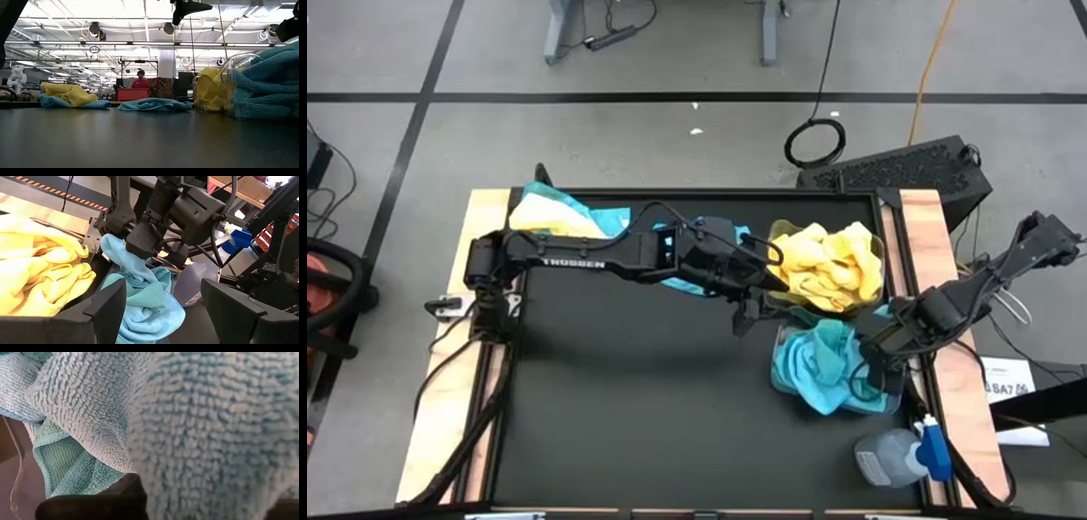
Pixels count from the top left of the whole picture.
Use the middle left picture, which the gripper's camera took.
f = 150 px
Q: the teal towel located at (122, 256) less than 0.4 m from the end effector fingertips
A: Yes.
